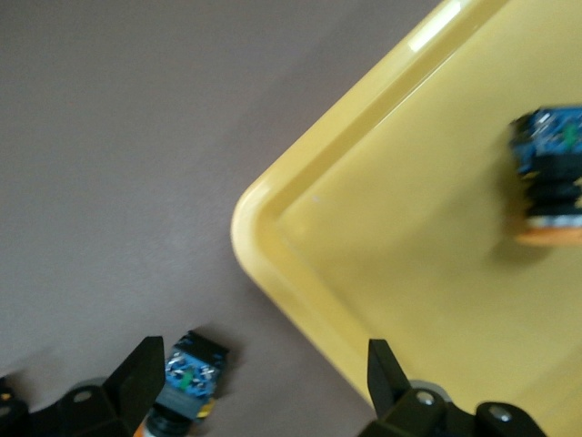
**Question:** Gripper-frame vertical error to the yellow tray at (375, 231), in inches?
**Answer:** up by 1.7 inches

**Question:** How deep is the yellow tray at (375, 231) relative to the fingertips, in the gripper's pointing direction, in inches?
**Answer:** 2.8 inches

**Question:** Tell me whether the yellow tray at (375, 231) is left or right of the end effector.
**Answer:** right

